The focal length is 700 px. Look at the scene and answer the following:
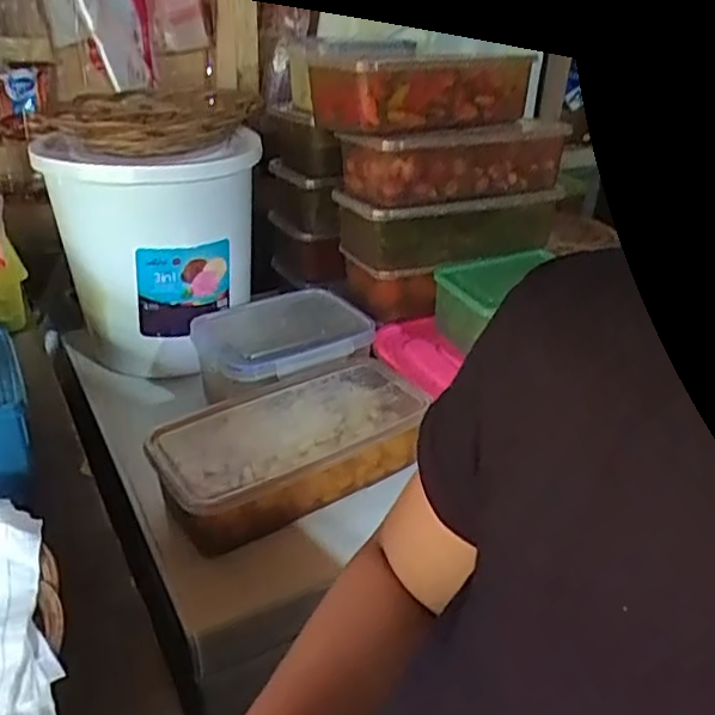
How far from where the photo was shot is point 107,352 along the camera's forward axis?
83.5 centimetres

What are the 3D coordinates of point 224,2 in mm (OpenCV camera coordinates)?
(-170, -452, 888)

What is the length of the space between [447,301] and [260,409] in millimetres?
236

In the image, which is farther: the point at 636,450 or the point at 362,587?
the point at 636,450

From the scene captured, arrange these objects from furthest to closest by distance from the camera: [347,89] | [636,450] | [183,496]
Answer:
[347,89] → [183,496] → [636,450]

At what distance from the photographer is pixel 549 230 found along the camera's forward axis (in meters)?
0.820

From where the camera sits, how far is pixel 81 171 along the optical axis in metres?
0.662

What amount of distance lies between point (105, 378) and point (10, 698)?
52.7cm

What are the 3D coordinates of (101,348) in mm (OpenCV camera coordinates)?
(-310, -11, 843)

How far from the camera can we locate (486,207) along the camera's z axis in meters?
0.758

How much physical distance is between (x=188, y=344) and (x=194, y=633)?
36.0 centimetres

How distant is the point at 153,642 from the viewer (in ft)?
1.348

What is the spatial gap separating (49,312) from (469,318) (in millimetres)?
540

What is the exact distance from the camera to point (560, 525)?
0.492 m

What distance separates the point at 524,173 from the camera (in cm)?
76.7

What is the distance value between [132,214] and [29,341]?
0.772 feet

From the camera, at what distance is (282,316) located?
2.517ft

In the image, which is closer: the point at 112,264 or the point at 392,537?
the point at 392,537

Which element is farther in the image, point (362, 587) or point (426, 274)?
point (426, 274)

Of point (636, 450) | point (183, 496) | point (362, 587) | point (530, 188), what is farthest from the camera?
point (530, 188)

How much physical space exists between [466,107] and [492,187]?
0.289ft

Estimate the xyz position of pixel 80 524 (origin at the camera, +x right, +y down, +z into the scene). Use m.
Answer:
(-0.188, 0.113, 0.473)

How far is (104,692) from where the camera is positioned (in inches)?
14.76
